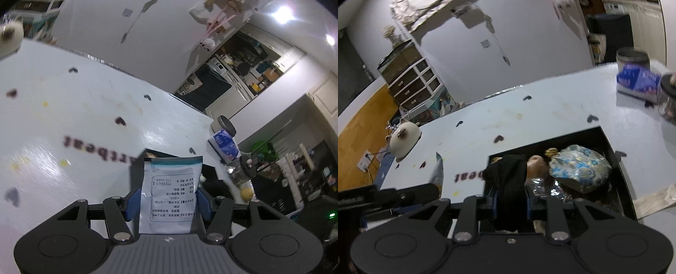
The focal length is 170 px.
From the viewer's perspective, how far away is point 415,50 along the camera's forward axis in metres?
1.036

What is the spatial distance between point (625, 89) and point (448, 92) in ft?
4.343

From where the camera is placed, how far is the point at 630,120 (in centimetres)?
28.8

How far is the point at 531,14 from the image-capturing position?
0.852m

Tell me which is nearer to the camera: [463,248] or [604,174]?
[463,248]

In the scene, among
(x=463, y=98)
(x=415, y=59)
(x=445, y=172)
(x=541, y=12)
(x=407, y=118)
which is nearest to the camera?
(x=445, y=172)

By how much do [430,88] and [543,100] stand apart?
3.226 feet

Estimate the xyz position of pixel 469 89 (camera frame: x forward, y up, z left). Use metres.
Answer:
(1.319, 0.395, 0.313)

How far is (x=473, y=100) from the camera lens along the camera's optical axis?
138.0 centimetres

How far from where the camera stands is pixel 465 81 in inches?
49.97

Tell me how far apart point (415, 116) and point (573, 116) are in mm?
1166

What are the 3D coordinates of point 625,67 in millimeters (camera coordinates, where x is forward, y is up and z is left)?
(323, 190, -309)

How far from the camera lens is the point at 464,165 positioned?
421 mm

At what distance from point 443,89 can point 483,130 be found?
0.987 m

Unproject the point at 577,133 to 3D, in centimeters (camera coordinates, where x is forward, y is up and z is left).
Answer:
(24.8, 0.8, -11.3)

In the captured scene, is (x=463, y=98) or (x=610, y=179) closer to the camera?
(x=610, y=179)

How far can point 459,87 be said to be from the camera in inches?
51.52

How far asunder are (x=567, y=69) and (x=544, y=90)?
75.4 cm

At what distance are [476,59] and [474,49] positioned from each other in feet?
0.304

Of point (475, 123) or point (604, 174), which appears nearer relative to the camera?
point (604, 174)

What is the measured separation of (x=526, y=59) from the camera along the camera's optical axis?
1.091 meters

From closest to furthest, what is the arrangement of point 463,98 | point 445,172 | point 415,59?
point 445,172 < point 415,59 < point 463,98

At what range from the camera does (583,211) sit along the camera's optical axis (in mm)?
69
